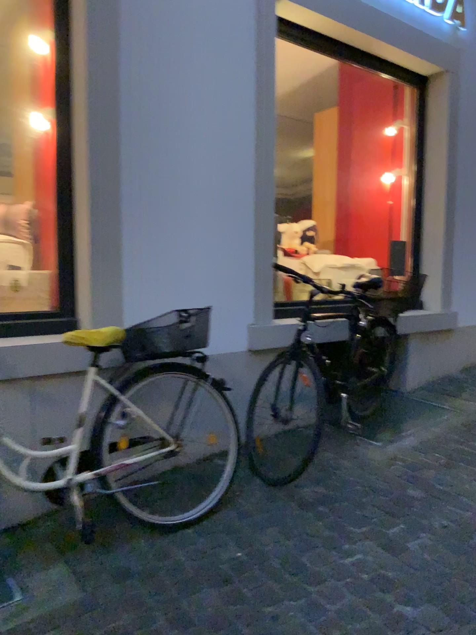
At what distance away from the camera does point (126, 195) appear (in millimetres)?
2592

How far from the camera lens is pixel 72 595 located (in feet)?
6.22

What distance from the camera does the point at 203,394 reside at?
2.95 m

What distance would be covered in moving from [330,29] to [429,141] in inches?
53.2

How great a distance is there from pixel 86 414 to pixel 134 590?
858 mm

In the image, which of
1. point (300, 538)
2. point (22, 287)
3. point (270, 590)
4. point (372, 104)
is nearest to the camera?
point (270, 590)

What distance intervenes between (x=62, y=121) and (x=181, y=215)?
0.73 metres

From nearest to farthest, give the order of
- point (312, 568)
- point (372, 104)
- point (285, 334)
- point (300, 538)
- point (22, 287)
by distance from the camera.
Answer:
point (312, 568)
point (300, 538)
point (22, 287)
point (285, 334)
point (372, 104)

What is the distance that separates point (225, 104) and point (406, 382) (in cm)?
264

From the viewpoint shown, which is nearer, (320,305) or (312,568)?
(312,568)

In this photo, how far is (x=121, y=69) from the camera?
8.27 ft

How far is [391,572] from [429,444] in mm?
1304

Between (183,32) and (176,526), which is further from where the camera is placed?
(183,32)

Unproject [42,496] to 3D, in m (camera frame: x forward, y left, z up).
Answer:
(2.44, 0.90, -0.86)

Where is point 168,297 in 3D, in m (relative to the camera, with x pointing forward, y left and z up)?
(2.78, 0.36, 0.07)

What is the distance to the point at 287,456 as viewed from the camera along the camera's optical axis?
2.99 m

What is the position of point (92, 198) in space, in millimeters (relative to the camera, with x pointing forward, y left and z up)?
(2543, 703, 542)

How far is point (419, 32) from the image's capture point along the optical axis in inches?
155

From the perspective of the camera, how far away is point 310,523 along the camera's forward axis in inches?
90.7

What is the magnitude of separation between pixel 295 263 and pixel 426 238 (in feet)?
3.70

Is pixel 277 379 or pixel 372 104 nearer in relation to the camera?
pixel 277 379

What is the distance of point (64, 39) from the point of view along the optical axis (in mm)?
2449

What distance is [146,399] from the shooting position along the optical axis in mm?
2777
